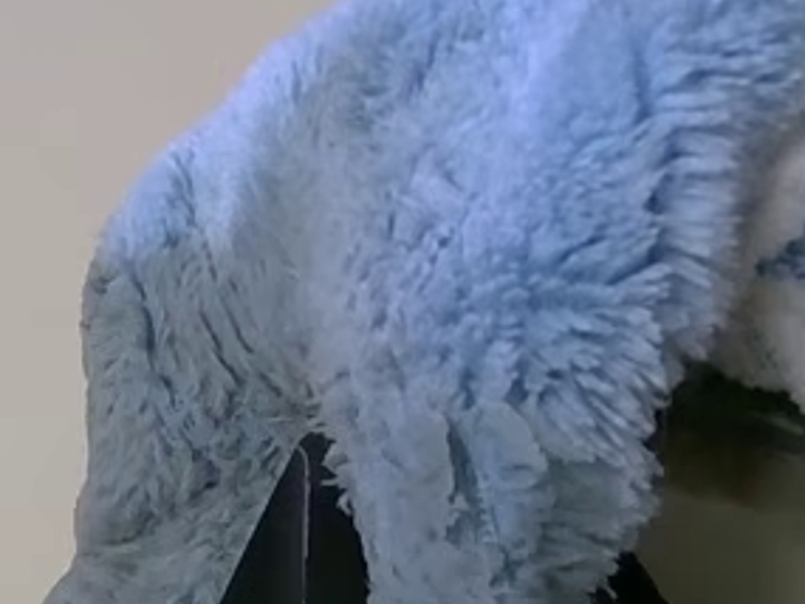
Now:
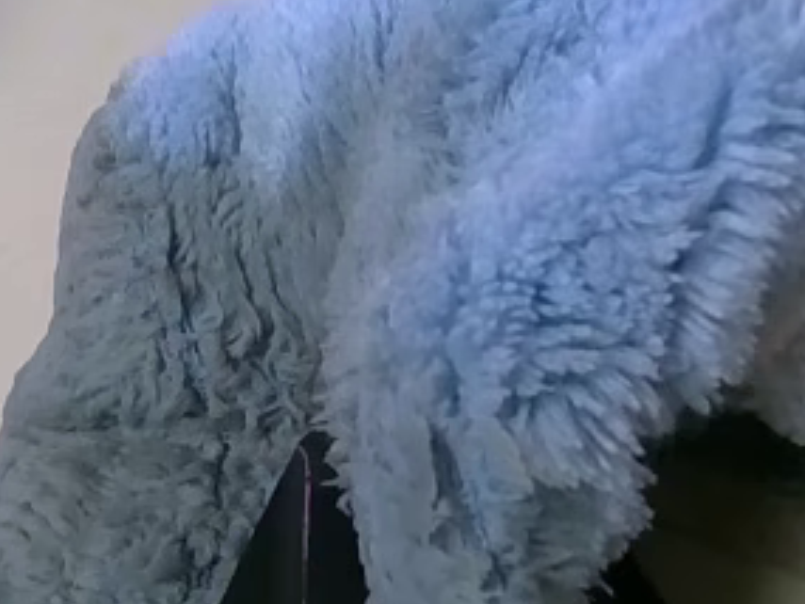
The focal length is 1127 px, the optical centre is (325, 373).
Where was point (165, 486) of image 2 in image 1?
moved
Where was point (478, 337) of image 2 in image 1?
moved
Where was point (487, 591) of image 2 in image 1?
moved
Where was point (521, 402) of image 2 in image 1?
moved
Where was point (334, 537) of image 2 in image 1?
on the gripper
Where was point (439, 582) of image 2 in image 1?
moved
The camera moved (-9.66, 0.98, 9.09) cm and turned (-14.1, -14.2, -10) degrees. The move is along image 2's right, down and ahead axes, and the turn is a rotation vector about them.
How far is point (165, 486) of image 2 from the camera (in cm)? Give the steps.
Same point in image 1: it moved, so can't triangulate
Depth by eye ≈ 12.6 cm
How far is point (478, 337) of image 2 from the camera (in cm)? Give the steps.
Same point in image 1: it moved, so can't triangulate
Depth by eye ≈ 9.0 cm
